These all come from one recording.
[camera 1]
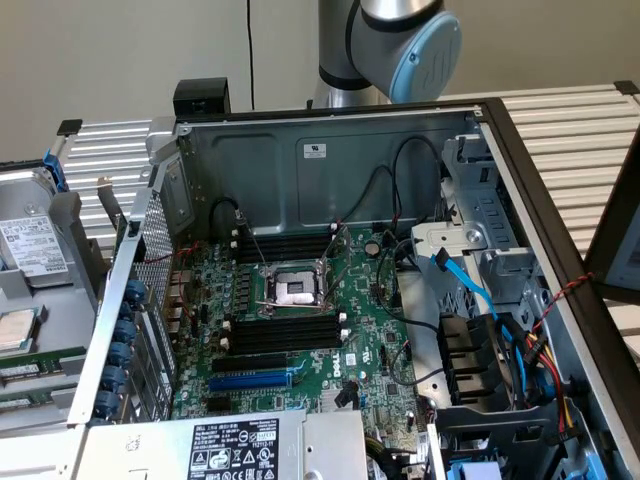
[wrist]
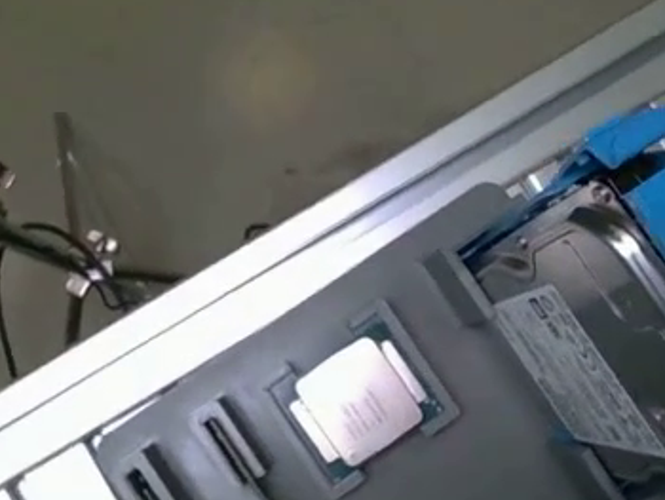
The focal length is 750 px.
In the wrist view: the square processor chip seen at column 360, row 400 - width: 0.037 metres
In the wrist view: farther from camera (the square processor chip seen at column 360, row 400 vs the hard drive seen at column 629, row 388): The square processor chip
